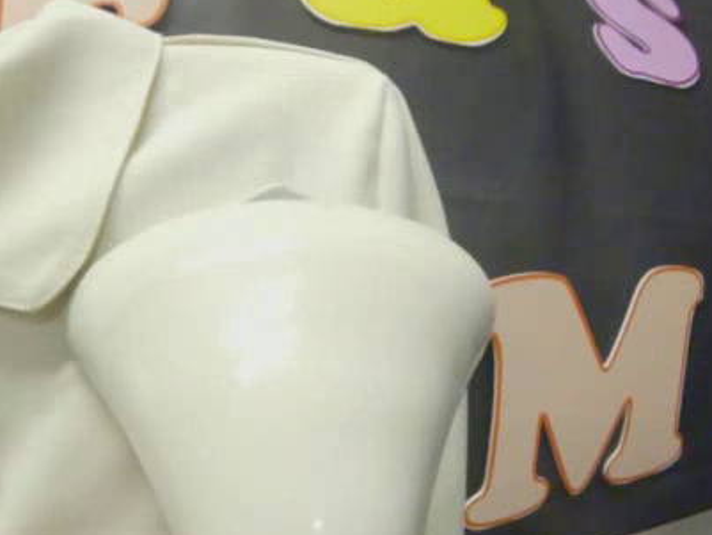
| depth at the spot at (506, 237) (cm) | 58.1 |
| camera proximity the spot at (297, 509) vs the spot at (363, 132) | spot at (297, 509) |
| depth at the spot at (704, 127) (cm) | 67.6 |
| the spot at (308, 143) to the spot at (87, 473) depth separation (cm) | 4.2 |
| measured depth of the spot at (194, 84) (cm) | 17.9 |
